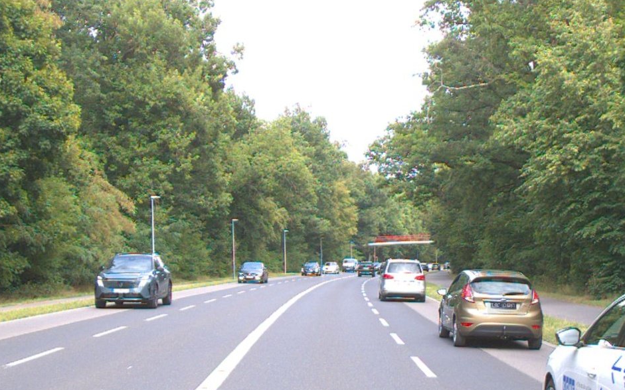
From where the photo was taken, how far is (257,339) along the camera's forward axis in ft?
70.3

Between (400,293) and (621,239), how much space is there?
882cm

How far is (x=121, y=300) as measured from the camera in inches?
1323

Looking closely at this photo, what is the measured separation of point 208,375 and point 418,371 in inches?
126

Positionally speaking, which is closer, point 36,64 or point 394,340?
point 394,340

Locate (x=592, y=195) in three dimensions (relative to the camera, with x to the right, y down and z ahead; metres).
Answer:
(10.82, 0.03, 41.56)

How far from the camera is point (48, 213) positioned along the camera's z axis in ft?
157

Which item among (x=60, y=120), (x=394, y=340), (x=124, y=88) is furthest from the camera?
(x=124, y=88)

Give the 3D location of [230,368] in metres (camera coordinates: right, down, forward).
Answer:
(-1.20, 2.44, 15.71)

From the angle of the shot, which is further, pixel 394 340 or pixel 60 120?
pixel 60 120

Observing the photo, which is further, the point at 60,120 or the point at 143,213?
the point at 143,213

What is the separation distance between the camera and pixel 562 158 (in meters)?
41.6

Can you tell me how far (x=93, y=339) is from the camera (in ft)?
67.4

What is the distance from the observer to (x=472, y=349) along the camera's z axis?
65.1 ft

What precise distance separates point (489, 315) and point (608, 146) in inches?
890

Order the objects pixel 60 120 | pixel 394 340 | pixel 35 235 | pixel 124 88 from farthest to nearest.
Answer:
pixel 124 88, pixel 35 235, pixel 60 120, pixel 394 340

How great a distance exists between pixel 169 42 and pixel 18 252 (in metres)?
29.2

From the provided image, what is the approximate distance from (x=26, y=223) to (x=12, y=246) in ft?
4.57

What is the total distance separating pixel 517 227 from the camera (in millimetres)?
67043

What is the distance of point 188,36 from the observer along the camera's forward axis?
7422cm

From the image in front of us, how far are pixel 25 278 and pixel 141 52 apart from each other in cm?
2395

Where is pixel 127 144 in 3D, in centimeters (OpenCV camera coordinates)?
(-1258, -323, 7320)

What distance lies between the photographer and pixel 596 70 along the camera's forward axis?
142ft
